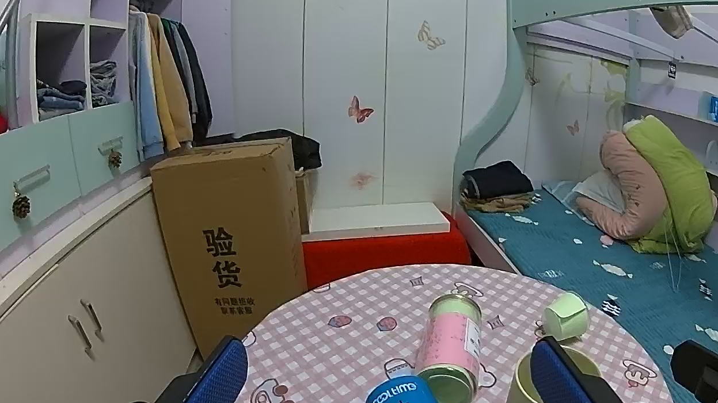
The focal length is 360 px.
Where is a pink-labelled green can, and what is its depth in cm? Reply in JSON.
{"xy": [448, 353], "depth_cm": 34.2}
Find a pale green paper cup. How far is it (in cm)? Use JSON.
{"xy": [566, 314], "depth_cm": 41.3}
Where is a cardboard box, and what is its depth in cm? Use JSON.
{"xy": [224, 202], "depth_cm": 103.0}
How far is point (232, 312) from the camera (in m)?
1.21
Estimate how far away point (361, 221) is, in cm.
167.1
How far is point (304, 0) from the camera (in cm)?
139.3
